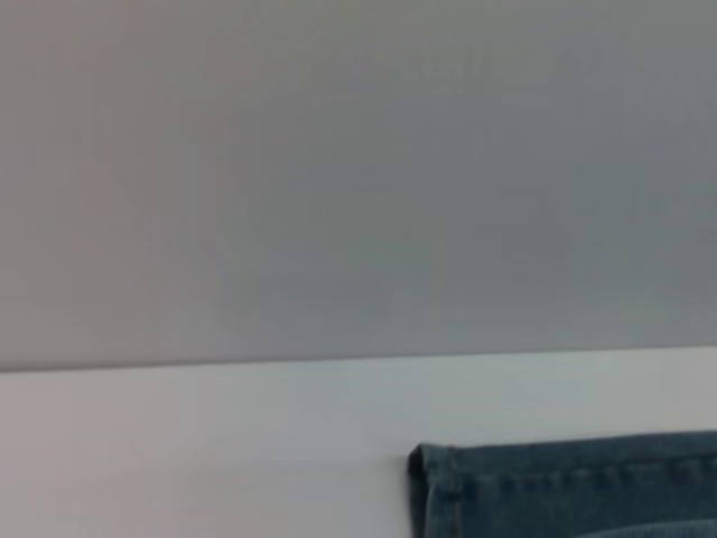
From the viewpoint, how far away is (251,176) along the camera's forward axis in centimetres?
34.1

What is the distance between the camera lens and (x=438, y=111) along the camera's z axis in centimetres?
32.8

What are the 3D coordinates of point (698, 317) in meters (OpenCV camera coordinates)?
(0.229, 0.030, 0.455)

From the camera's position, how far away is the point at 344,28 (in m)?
0.295

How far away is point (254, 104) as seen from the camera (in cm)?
31.5

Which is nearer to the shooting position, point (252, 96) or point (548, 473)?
point (252, 96)

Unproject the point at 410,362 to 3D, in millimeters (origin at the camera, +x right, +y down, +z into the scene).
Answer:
(39, 60, 450)

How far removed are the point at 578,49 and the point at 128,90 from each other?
0.204 m

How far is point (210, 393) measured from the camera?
421mm

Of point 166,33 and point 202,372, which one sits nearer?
point 166,33

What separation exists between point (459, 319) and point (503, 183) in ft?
0.344

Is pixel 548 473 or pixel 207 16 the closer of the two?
pixel 207 16

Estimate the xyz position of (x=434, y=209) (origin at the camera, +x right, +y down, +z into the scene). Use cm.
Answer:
(4.5, -3.4, 36.8)

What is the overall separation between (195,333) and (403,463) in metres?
0.146

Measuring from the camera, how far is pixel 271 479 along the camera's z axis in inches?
14.81

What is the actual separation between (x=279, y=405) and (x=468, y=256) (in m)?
0.146

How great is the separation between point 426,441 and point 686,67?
240mm

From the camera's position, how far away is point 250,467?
1.249 ft

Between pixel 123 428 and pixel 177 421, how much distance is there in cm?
3.0

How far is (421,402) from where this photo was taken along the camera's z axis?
1.394ft

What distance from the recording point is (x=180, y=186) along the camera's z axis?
34.1 centimetres
